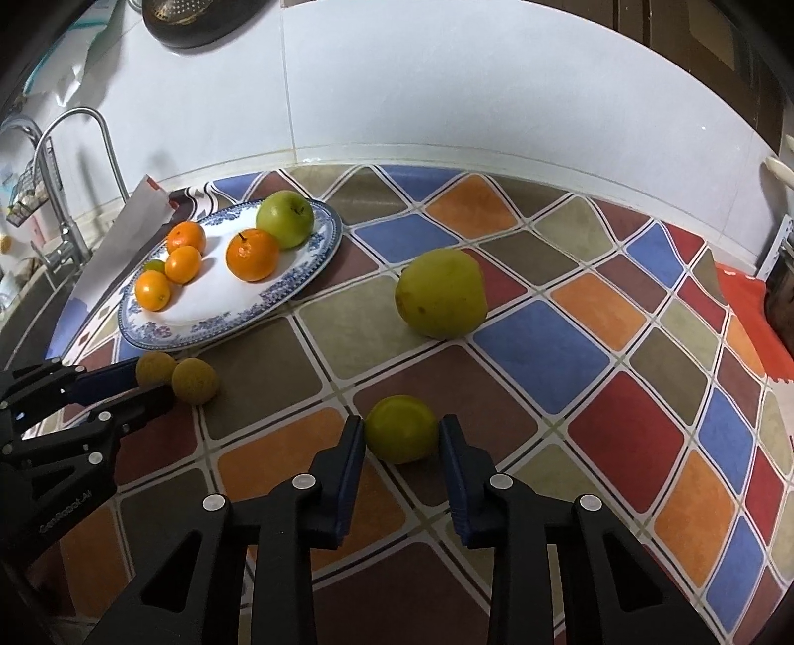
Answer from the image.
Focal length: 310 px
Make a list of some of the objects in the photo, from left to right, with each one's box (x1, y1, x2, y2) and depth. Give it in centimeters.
blue and white plate: [118, 200, 342, 351], 19.3 cm
green apple: [256, 190, 314, 250], 21.0 cm

